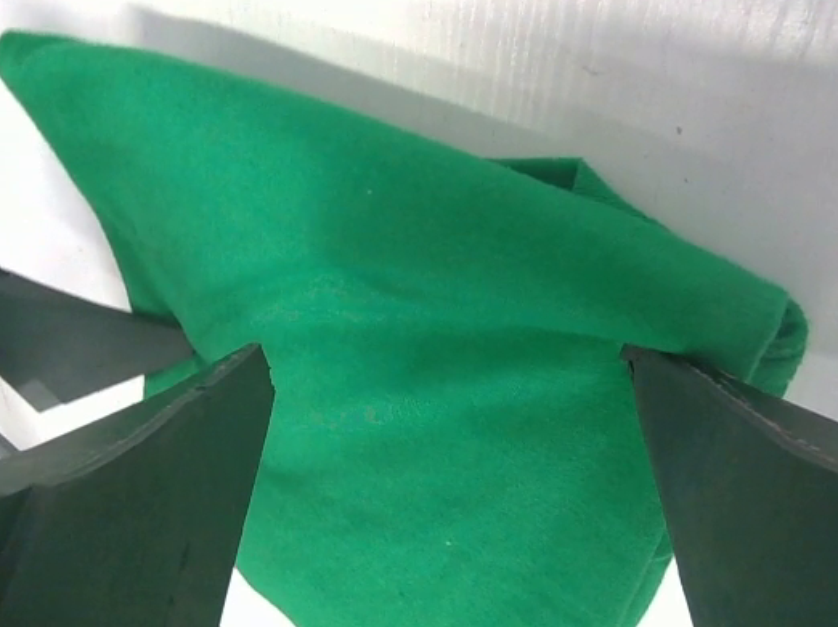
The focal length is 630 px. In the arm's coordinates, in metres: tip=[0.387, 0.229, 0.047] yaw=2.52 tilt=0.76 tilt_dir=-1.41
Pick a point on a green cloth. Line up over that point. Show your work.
Green cloth: at (440, 299)
Going straight down, the gripper lands at: (497, 323)
Offset right in the picture ≈ -0.016 m
Offset up in the picture ≈ 0.003 m
Picture right, in the arm's axes = (cos(yaw), sin(yaw)) = (cos(2.52), sin(2.52)) = (-0.813, 0.582)
Picture up, in the arm's axes = (-sin(yaw), cos(yaw)) = (-0.582, -0.813)
Move = offset right · picture right + offset up · picture up = -0.016 · (-0.813, 0.582) + 0.003 · (-0.582, -0.813) = (0.011, -0.012) m
Goal = tip + move = (0.387, 0.229) + (0.011, -0.012) = (0.398, 0.217) m
Length of the move = √(0.011² + (-0.012)²) = 0.016 m
Lined up already (within 0.02 m)? 0.016 < 0.02, so yes
